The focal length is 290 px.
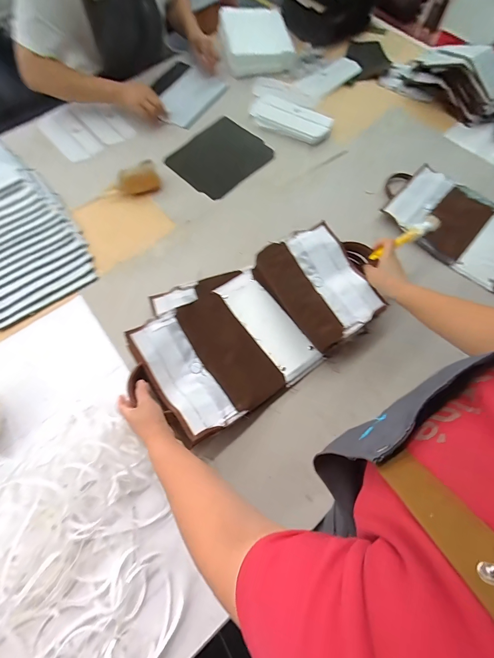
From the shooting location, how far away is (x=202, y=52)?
3.012 ft

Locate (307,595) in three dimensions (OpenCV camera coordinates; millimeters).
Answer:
(37, 160, 176)

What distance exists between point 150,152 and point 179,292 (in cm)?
50.6

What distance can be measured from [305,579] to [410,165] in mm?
1026

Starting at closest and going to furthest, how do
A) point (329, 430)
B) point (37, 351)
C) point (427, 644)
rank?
1. point (427, 644)
2. point (329, 430)
3. point (37, 351)

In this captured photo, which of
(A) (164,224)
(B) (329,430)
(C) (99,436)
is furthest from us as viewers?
(A) (164,224)

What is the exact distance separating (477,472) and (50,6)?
1189 mm

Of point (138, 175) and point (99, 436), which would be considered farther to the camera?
point (138, 175)

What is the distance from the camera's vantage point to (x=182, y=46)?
100.6cm

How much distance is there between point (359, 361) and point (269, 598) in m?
0.49

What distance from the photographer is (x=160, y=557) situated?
477 millimetres

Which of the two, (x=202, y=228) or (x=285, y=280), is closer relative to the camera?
(x=285, y=280)

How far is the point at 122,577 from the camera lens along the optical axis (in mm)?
465

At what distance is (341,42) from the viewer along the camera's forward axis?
92.3cm

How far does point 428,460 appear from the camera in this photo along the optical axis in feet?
0.65

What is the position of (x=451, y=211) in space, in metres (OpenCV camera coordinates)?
(0.509, -0.292, 0.730)

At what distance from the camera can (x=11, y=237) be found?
0.71 metres

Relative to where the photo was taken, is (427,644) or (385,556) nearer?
(427,644)

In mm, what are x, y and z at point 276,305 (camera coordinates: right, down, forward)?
(65, -51, 645)

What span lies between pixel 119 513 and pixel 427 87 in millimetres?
1283

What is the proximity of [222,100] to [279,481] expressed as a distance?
107.7cm

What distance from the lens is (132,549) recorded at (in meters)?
0.48

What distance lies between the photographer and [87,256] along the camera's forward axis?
2.330ft
